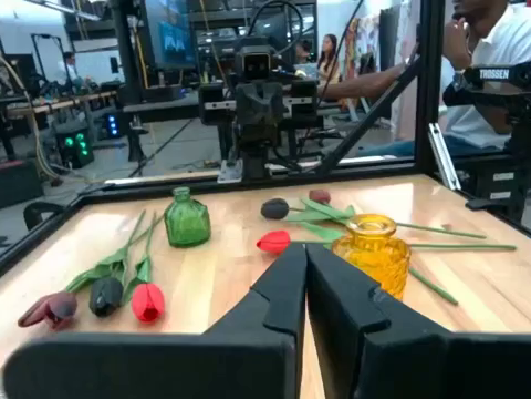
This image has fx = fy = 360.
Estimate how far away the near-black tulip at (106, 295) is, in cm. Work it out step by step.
True size ≈ 4.3 cm
Edge pixels: (106, 277), (106, 315)
Apparent size = 315 - 277 = 38 px
Distance from the camera = focal length · true size / apparent size = 360 · 4.3 / 38 = 40.7 cm
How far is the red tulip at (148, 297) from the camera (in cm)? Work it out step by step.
True size ≈ 4.0 cm
Edge pixels: (148, 284), (148, 321)
Apparent size = 321 - 284 = 37 px
Distance from the camera = focal length · true size / apparent size = 360 · 4.0 / 37 = 38.9 cm
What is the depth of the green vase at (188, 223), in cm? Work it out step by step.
True size ≈ 8.7 cm
Edge pixels: (188, 188), (188, 246)
Apparent size = 246 - 188 = 58 px
Distance from the camera = focal length · true size / apparent size = 360 · 8.7 / 58 = 54.0 cm
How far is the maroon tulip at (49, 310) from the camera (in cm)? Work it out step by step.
True size ≈ 5.0 cm
Edge pixels: (27, 310), (75, 310)
Apparent size = 75 - 27 = 48 px
Distance from the camera = focal length · true size / apparent size = 360 · 5.0 / 48 = 37.5 cm
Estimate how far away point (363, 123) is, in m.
0.734
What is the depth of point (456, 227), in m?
0.526
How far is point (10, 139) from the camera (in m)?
4.058
